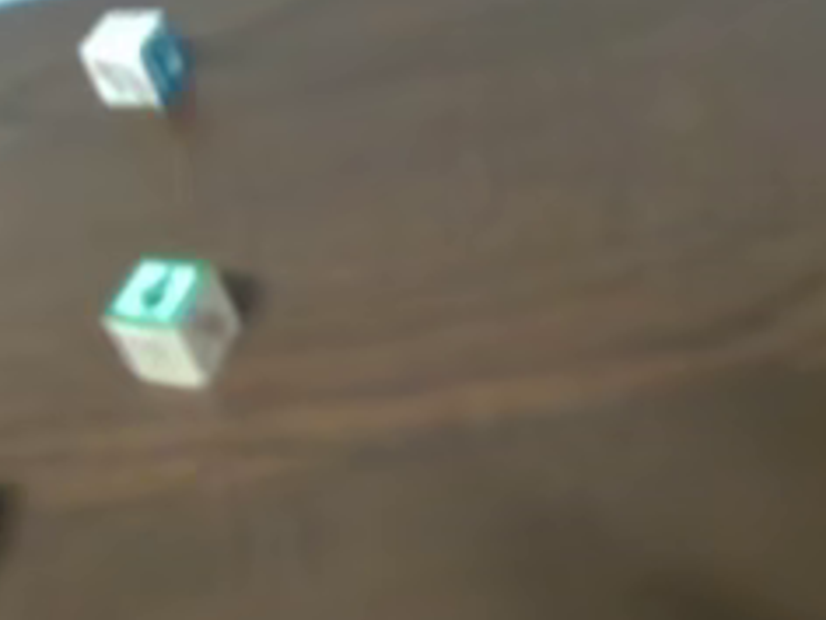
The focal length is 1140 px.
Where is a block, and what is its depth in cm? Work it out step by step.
Position in the image: (176, 324)
Endpoints: (143, 379), (201, 263)
Span in pixels = sqrt((201 - 143)**2 + (379 - 263)**2) = 130 px
True span ~ 4.5 cm
Distance from the camera = focal length * true span / span in pixels = 1140 * 4.5 / 130 = 39.5 cm
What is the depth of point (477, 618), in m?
0.303
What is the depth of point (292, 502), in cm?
34.2
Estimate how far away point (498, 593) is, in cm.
30.6
